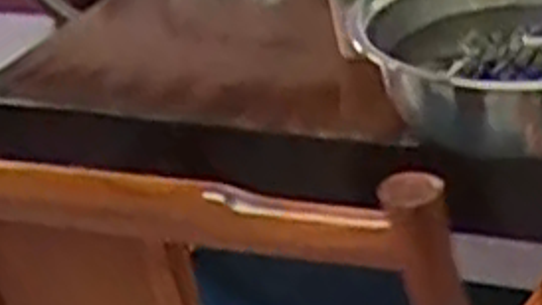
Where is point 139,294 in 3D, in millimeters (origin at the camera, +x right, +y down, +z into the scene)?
(-90, 97, 767)

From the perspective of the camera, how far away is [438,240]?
625mm

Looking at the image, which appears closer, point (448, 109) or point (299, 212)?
point (299, 212)

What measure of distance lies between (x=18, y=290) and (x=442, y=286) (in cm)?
31.5

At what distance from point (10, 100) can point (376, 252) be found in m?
0.722

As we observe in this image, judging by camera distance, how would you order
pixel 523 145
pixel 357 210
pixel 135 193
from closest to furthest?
pixel 357 210 < pixel 135 193 < pixel 523 145

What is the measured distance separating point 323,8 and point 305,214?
4.875ft

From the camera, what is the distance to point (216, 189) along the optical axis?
668 millimetres

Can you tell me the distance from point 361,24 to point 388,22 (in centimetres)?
4.0

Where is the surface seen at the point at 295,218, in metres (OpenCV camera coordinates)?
(0.015, 0.040, 0.679)

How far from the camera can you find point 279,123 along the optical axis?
1.330 metres

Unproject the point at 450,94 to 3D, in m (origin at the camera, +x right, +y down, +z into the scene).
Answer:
(0.166, -0.054, 1.024)

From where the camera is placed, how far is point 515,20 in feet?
3.695

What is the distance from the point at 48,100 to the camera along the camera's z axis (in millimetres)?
1406

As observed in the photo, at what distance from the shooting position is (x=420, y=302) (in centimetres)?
64.9

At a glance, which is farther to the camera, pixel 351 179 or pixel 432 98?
pixel 351 179

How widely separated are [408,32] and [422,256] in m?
0.549

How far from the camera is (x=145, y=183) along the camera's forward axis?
2.331ft

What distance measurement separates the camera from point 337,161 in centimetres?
115.9

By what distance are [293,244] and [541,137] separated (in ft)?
1.278

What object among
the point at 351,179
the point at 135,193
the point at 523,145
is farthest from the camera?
the point at 351,179

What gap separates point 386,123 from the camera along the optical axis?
3.954 feet
